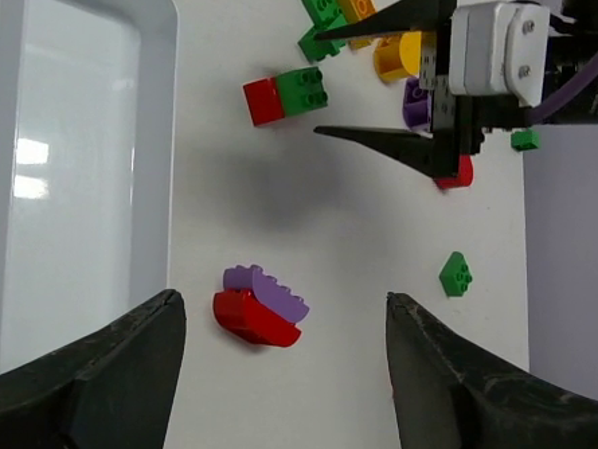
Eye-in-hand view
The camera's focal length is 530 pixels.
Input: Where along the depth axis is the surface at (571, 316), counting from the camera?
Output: 80.9 centimeters
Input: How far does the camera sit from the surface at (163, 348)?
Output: 12.5 centimeters
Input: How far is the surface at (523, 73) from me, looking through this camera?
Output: 25.1 centimeters
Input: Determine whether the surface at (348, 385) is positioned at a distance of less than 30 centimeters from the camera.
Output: No
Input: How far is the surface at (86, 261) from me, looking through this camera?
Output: 30.5 centimeters
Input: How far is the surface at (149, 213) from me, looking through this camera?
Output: 31.4 centimeters
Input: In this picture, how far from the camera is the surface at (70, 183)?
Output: 30.1 centimeters
